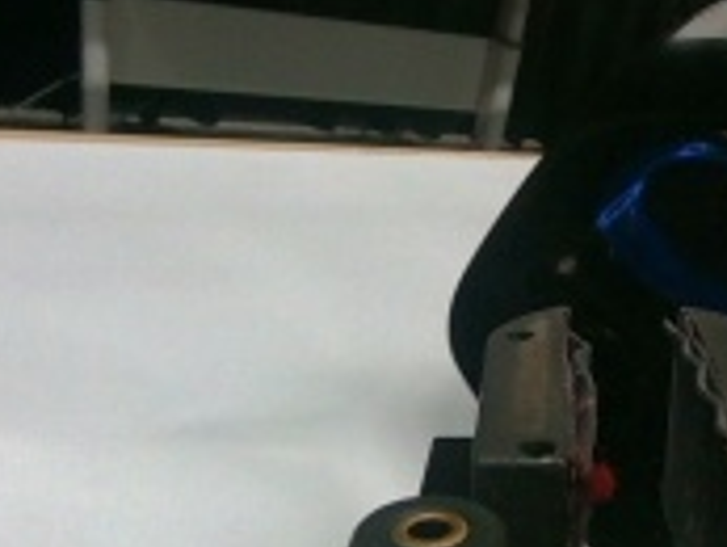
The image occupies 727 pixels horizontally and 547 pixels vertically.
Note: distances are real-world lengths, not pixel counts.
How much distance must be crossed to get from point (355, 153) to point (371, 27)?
1.359 metres

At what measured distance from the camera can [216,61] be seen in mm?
1685

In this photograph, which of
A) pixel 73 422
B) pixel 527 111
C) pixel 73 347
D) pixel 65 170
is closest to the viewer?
pixel 73 422

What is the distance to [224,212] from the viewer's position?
13.26 inches

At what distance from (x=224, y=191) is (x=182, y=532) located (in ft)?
0.589

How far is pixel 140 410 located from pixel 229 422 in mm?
20

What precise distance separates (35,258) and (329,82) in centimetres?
149.8

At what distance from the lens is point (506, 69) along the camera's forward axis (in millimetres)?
1749

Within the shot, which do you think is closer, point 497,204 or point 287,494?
point 287,494

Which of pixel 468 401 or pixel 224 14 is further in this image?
pixel 224 14

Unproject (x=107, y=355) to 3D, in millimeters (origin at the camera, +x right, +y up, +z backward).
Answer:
(-63, -22, -247)

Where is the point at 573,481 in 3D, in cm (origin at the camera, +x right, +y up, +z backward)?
(1.8, -1.7, -7.4)

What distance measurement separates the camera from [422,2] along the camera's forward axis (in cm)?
172.5

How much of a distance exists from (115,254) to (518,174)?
0.642 ft

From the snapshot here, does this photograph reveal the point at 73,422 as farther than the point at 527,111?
No

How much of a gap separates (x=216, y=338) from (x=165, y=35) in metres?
1.467

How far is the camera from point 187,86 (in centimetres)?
169.9

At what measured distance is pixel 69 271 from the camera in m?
0.283

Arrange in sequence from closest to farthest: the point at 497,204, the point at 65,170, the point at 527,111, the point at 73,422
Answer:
the point at 73,422, the point at 65,170, the point at 497,204, the point at 527,111

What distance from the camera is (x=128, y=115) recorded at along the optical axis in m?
1.727

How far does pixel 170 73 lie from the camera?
5.517 feet

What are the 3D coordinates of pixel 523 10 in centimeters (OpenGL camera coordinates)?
(30.0, 48.4, -171.1)

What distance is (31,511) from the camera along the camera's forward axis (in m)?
0.194
